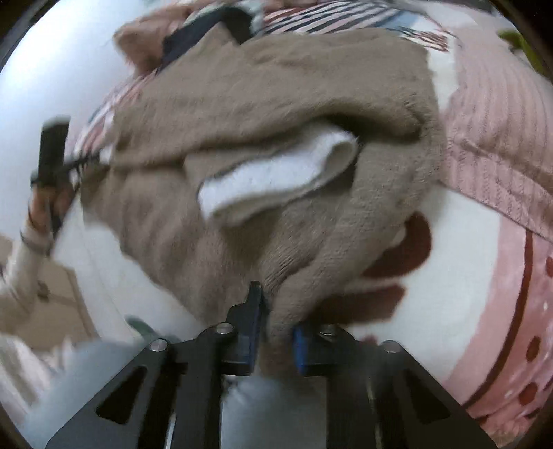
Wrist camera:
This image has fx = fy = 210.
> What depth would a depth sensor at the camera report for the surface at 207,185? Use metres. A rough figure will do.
roughly 0.12 m
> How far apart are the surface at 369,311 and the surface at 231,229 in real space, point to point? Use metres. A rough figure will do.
roughly 0.10 m
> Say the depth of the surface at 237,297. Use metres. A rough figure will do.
roughly 0.13 m
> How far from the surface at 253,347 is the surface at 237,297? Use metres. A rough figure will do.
roughly 0.06 m
